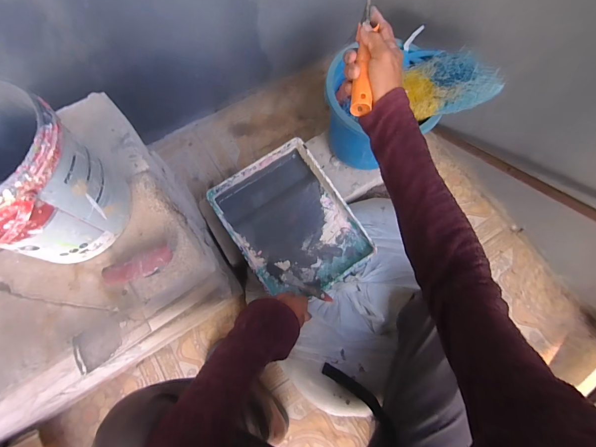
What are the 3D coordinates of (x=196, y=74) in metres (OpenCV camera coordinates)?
(-0.291, -0.426, 0.852)

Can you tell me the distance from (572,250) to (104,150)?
113.2cm

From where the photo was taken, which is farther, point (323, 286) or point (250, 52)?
point (250, 52)

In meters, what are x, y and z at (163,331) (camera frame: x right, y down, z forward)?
(-0.290, 0.231, 0.639)

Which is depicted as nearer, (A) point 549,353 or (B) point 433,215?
(B) point 433,215

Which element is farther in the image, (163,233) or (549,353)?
(549,353)

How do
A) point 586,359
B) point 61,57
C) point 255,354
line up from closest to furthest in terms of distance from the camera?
point 255,354
point 61,57
point 586,359

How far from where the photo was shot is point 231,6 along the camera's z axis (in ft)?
2.395

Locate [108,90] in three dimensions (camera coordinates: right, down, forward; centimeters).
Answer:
(-46.3, -32.3, 71.9)

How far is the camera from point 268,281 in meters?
0.738

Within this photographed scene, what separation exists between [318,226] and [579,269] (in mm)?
713

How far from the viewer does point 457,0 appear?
0.746m

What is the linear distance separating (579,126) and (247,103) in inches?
35.15

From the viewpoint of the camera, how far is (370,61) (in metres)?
0.399

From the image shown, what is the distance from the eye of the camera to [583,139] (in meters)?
0.682

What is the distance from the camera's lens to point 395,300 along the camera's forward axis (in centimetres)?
71.7

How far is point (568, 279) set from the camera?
0.855 metres

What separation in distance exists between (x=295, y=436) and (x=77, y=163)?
754 millimetres

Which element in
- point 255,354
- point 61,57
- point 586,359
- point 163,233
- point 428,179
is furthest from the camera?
point 586,359

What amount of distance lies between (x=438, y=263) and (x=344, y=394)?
47.1 centimetres

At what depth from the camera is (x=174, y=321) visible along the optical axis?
2.080 feet

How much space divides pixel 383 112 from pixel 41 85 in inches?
28.89

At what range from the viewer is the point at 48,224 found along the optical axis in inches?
13.91
